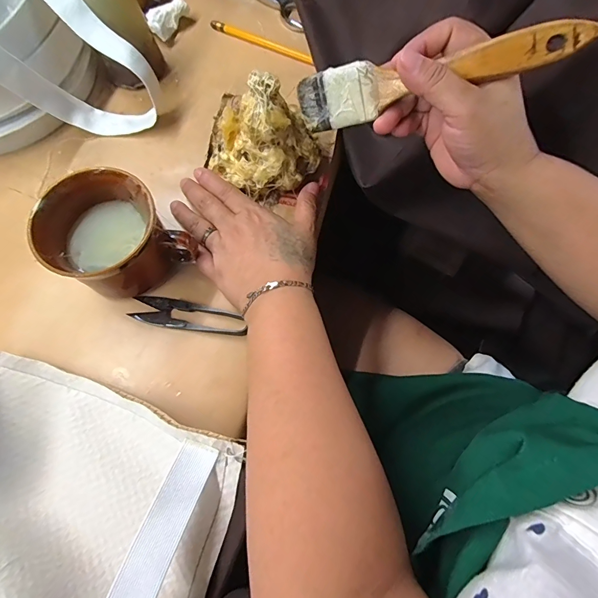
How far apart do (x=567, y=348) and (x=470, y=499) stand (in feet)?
1.454

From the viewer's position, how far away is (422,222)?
390mm

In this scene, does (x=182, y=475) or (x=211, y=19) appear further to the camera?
(x=211, y=19)

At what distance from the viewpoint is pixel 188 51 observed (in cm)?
40.9

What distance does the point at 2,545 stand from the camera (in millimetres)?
233

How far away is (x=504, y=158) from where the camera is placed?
0.235 meters

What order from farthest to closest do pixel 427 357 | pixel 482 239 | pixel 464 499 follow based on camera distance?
1. pixel 427 357
2. pixel 482 239
3. pixel 464 499

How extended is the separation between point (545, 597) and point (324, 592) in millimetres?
79

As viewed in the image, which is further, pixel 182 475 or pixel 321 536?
pixel 182 475

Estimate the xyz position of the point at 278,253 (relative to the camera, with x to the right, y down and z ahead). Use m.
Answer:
(-0.016, -0.034, 0.284)

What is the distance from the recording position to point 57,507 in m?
0.260

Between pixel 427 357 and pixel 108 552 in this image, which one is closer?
pixel 108 552

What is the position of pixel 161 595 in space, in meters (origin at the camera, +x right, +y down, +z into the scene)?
(-0.088, 0.190, 0.242)

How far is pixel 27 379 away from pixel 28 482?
0.072m

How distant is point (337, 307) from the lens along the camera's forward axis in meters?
0.482

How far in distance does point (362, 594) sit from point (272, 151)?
0.288 meters

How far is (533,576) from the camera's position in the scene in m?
0.137

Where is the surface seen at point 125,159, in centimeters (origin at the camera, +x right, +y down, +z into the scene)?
(-16.5, -13.2, 35.9)

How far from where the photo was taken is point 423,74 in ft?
0.737

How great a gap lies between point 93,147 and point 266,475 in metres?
0.342

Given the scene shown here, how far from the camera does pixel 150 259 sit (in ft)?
0.964

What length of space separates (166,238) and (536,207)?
0.855 feet

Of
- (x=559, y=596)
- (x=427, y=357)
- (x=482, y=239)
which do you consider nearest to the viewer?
(x=559, y=596)
